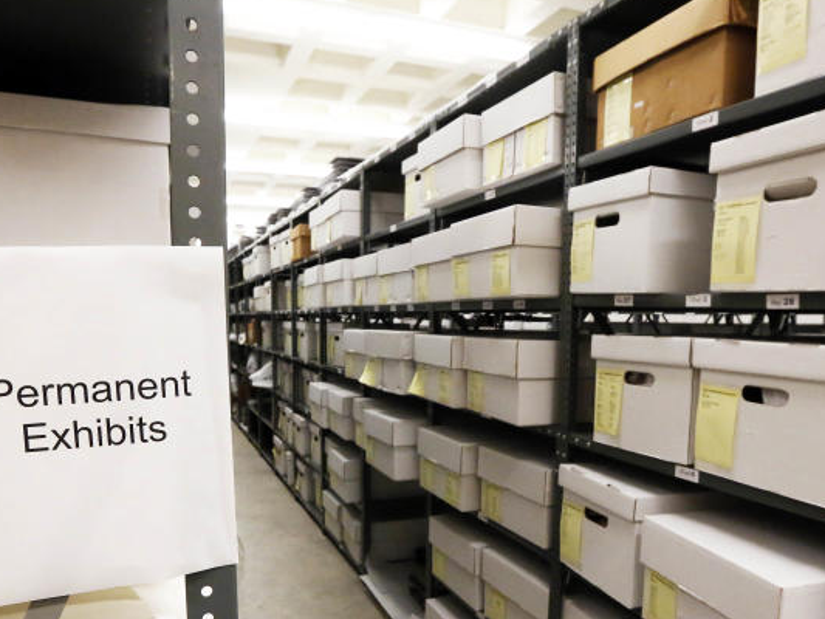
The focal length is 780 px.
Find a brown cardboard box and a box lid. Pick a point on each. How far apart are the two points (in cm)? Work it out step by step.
Brown cardboard box: at (678, 65), depth: about 138.9 cm
Box lid: at (0, 109), depth: about 91.4 cm
Gap across the image: about 96.9 cm
Depth gap = 138.9 - 91.4 = 47.5 cm
Distance = sqrt(gap across the image^2 + depth gap^2) = sqrt(96.9^2 + 47.5^2) = 107.9 cm
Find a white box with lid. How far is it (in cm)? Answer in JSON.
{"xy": [3, 167], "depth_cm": 92.9}
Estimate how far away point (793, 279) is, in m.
1.136
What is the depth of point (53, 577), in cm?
66.1
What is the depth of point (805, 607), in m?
1.098
